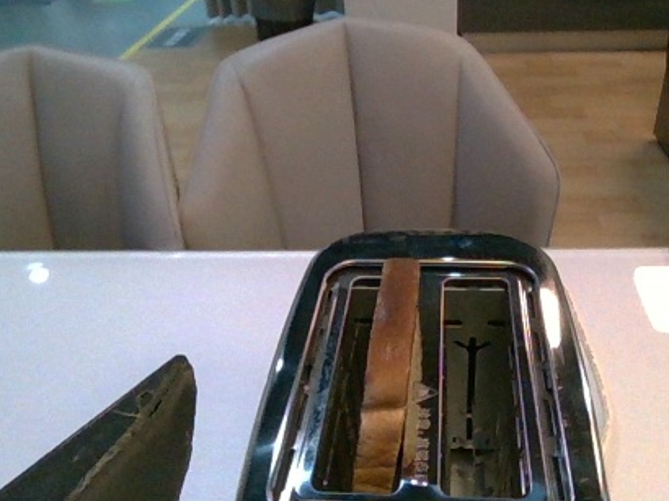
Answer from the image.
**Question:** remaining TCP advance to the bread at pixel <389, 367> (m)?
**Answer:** 0.132

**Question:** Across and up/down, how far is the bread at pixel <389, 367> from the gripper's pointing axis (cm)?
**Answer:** left: 1.6 and down: 11.4

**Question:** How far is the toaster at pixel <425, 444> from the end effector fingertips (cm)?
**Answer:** 18.4

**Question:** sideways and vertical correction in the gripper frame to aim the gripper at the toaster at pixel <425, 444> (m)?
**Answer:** left: 0.001 and down: 0.142

